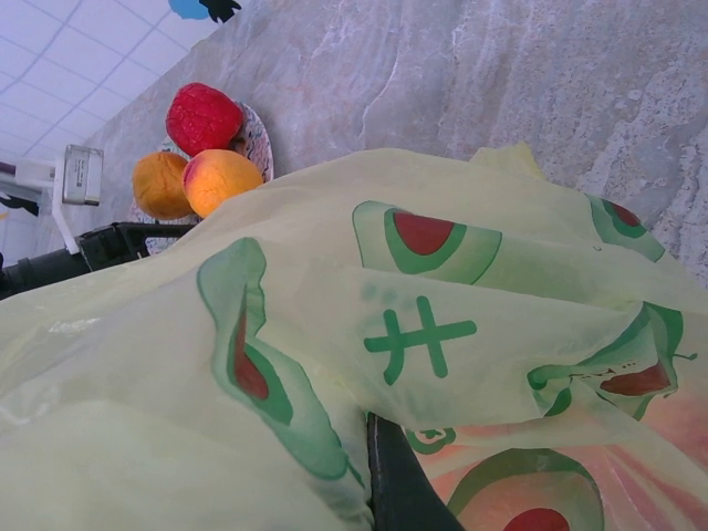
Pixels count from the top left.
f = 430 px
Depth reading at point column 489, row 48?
~27.7 centimeters.

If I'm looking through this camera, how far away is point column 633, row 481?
~16.0 centimeters.

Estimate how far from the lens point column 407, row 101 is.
~30.9 centimeters.

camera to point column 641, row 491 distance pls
~15.9 centimeters.

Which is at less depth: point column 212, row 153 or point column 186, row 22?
Point column 212, row 153.

